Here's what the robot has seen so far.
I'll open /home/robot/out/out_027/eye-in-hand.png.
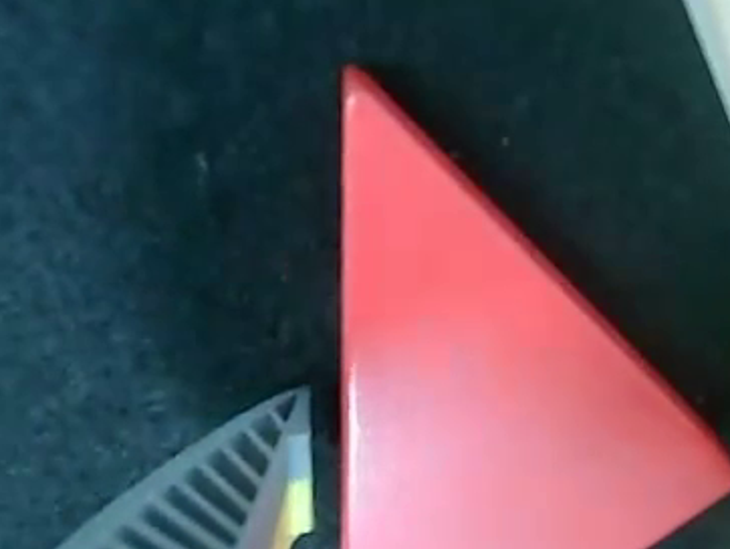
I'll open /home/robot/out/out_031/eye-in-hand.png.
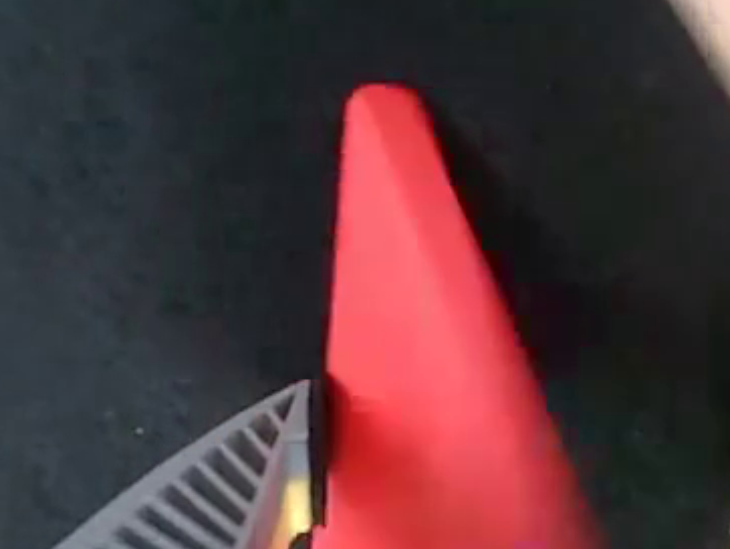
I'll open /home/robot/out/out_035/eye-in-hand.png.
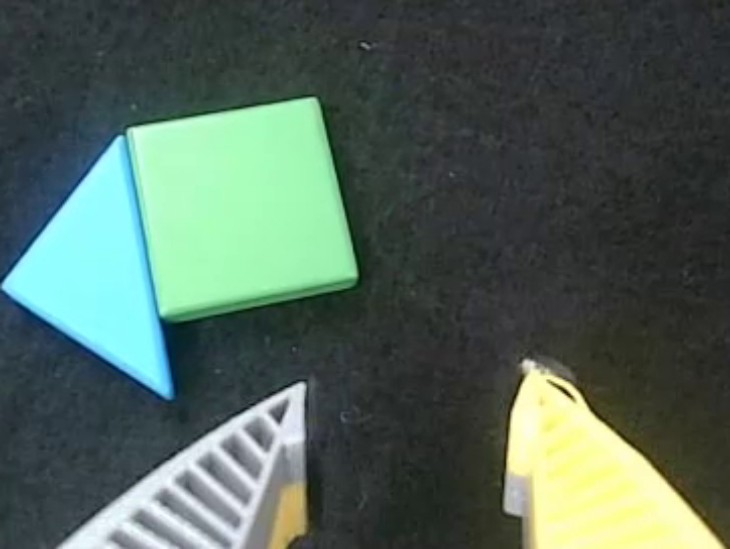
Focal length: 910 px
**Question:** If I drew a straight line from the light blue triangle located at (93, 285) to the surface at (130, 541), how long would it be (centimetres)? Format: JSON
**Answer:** {"answer_cm": 6.3}

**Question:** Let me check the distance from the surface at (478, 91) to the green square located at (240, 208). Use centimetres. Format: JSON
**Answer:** {"answer_cm": 5.4}

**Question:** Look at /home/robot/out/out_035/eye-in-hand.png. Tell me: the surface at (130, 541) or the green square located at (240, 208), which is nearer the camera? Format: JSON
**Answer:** {"answer": "surface at (130, 541)"}

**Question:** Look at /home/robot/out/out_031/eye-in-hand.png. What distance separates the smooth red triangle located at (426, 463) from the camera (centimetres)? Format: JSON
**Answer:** {"answer_cm": 10.8}

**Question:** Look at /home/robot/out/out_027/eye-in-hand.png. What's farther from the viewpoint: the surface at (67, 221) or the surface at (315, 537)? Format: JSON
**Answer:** {"answer": "surface at (315, 537)"}

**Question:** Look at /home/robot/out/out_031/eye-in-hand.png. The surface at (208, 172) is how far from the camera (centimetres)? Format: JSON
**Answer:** {"answer_cm": 11.3}

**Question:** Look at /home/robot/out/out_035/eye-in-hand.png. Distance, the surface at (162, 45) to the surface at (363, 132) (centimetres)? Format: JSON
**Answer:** {"answer_cm": 4.2}

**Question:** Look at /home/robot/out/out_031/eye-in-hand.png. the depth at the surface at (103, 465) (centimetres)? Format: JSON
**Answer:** {"answer_cm": 12.2}

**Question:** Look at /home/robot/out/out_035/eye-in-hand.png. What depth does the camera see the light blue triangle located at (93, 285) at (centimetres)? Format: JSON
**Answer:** {"answer_cm": 15.6}

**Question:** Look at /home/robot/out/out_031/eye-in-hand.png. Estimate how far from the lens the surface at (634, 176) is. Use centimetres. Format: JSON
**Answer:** {"answer_cm": 11.0}

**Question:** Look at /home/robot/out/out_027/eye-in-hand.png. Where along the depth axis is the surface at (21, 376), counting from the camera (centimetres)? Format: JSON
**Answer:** {"answer_cm": 11.0}

